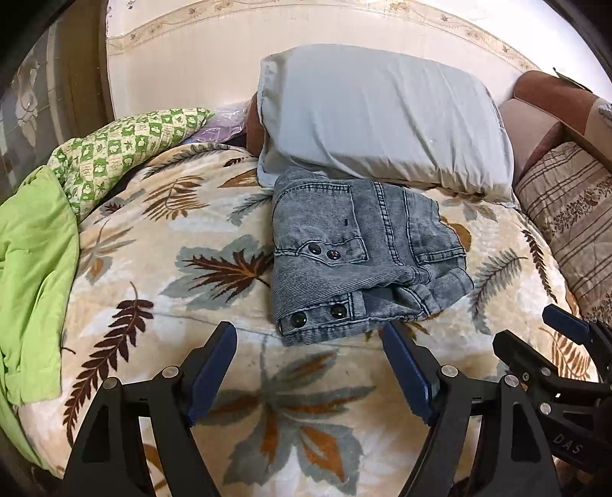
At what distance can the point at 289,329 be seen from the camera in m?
0.202

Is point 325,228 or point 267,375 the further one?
point 325,228

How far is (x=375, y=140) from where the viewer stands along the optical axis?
0.388m

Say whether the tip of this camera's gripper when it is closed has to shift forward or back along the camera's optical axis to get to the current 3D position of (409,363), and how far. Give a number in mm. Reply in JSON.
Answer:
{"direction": "back", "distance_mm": 47}

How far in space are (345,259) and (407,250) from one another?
0.085 meters

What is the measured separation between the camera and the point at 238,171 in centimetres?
47.8

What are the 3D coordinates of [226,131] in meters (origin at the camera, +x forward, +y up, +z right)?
(0.547, 0.355, -0.226)

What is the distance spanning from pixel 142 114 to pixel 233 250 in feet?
1.735

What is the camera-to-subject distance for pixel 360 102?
38.2cm

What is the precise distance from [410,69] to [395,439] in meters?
0.662

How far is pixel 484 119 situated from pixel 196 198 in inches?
26.75

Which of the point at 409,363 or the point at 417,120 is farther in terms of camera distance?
the point at 417,120

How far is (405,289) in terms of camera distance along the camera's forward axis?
0.230 metres

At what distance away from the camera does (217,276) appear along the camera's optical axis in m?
0.272

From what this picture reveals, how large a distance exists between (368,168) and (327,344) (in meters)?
0.338

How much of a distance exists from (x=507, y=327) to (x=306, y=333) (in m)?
0.276

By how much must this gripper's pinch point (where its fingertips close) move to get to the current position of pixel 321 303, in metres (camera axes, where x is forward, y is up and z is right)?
(0.072, -0.002, 0.011)

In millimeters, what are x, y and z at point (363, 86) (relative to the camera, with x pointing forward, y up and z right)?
(380, 361, 113)

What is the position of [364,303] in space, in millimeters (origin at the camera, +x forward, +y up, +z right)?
(211, -39, 51)

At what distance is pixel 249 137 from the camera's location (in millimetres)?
546

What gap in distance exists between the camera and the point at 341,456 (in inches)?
5.61

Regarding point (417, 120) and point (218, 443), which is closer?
point (218, 443)

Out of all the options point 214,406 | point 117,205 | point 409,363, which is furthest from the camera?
point 117,205

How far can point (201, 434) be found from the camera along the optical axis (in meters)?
0.146

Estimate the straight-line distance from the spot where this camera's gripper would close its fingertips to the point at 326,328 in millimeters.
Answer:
70

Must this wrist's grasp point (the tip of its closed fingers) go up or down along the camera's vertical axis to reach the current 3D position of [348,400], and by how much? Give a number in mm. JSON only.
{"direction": "down", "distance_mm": 88}

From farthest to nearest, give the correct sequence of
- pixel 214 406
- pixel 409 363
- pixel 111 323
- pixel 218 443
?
pixel 111 323 → pixel 214 406 → pixel 218 443 → pixel 409 363
